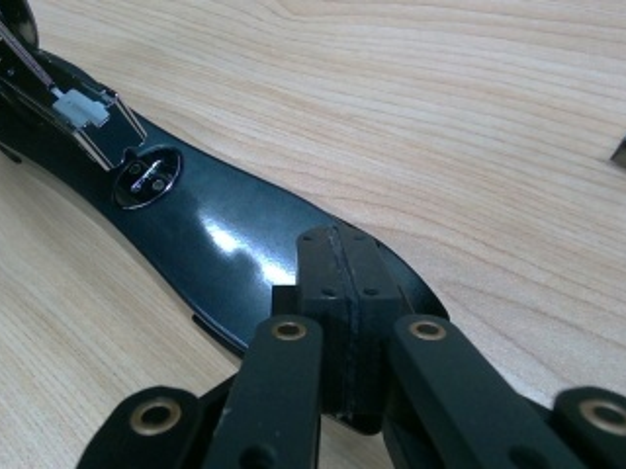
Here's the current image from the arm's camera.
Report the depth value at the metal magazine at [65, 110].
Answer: About 134 mm
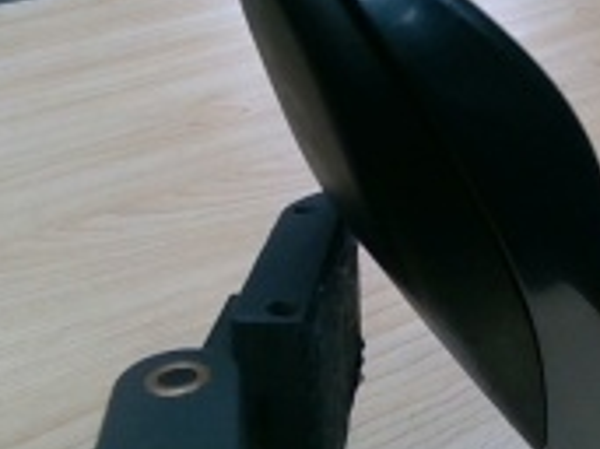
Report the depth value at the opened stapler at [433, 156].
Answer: About 71 mm
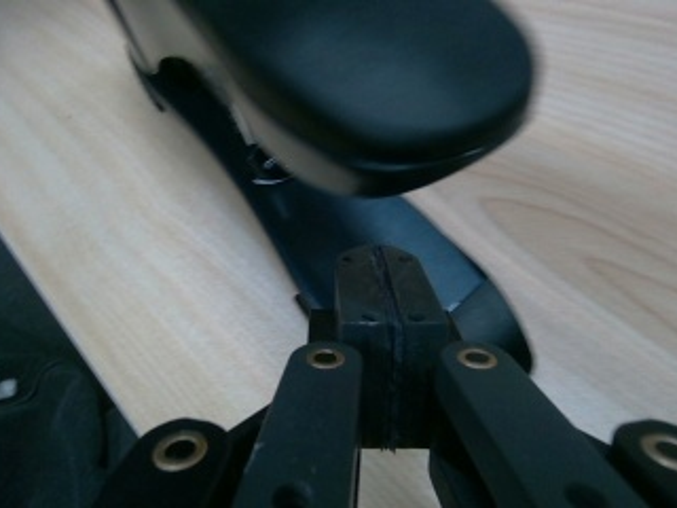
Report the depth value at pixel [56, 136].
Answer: About 229 mm
